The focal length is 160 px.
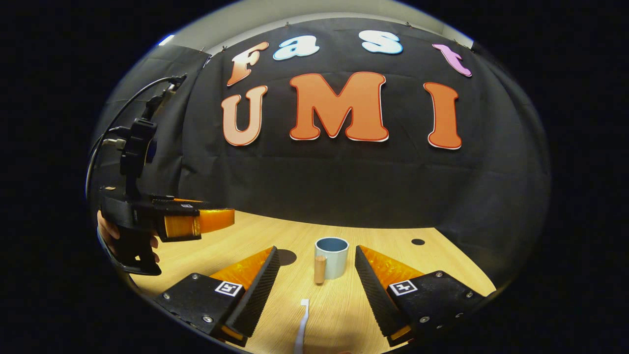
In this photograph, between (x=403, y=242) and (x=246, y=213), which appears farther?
(x=246, y=213)

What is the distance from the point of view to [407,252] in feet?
1.296

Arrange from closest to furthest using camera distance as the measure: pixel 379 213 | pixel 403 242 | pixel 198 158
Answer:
pixel 403 242 → pixel 379 213 → pixel 198 158

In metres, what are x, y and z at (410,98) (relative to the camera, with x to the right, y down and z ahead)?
(0.347, -0.343, 0.421)

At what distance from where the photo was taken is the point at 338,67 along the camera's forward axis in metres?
0.450

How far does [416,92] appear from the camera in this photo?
15.92 inches

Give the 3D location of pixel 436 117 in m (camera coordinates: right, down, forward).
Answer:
(0.452, -0.271, 0.408)

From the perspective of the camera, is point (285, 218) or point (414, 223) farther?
point (285, 218)

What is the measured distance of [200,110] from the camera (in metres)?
0.625

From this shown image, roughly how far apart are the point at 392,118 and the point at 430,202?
15.86 inches

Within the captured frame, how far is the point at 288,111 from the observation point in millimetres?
545

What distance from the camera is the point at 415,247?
41.1 centimetres

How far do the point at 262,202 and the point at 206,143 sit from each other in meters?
0.484

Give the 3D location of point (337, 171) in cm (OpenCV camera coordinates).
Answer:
(8.3, -3.9, 56.8)

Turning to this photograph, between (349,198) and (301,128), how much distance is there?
1.148 feet

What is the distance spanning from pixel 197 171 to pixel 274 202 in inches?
21.76

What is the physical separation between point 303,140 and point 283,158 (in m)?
0.110

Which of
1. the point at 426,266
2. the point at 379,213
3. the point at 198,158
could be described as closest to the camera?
the point at 426,266

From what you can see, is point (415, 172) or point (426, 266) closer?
point (426, 266)

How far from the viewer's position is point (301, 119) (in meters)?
0.542

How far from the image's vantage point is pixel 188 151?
2.314 ft

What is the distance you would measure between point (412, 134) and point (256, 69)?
28.77 inches

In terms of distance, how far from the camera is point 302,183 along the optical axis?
0.613 metres
